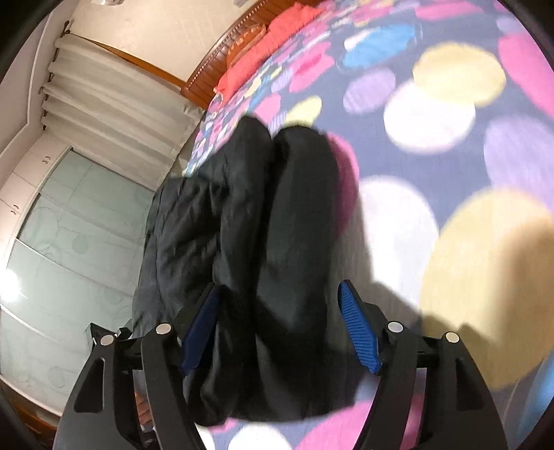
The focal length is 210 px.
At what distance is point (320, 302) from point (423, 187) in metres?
0.096

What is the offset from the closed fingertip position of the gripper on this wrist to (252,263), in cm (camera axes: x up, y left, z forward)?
(1.7, 1.8, 0.2)

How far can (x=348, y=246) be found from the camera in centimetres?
14.2

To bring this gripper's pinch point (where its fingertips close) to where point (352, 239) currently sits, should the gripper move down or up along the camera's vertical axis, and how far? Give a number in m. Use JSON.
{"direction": "up", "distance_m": 0.032}

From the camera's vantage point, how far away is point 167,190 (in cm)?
20.5

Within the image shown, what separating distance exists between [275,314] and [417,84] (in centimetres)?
21.8

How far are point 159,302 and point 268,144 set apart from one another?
154 millimetres

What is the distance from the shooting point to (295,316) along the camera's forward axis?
108 millimetres

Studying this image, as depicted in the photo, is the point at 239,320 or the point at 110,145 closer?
the point at 239,320

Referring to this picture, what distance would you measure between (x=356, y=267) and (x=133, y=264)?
2320 millimetres

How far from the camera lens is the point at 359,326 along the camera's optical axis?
8.0cm

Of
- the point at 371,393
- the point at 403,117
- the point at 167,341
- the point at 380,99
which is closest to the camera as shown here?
the point at 167,341

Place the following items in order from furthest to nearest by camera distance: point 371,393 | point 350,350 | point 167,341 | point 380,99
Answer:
point 380,99 → point 350,350 → point 371,393 → point 167,341

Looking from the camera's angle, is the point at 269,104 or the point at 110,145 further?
the point at 110,145

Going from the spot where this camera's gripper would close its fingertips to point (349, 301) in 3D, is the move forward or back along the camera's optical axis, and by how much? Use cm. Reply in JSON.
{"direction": "back", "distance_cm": 3.3}

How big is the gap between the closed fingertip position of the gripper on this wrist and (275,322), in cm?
2.3

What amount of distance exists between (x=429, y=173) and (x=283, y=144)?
116mm

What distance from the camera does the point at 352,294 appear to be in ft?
0.318

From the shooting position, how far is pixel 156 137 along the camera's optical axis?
5.499ft

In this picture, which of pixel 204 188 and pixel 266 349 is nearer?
pixel 266 349

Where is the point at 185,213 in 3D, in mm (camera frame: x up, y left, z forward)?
(16, 79, 166)

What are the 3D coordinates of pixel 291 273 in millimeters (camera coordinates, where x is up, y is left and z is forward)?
(-24, -7, 118)

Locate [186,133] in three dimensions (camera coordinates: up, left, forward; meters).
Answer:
(0.939, 0.897, 1.734)

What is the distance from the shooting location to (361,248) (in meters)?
0.133

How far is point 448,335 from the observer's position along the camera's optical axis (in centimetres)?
5.9

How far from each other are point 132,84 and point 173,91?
0.438 metres

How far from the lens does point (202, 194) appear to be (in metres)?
0.169
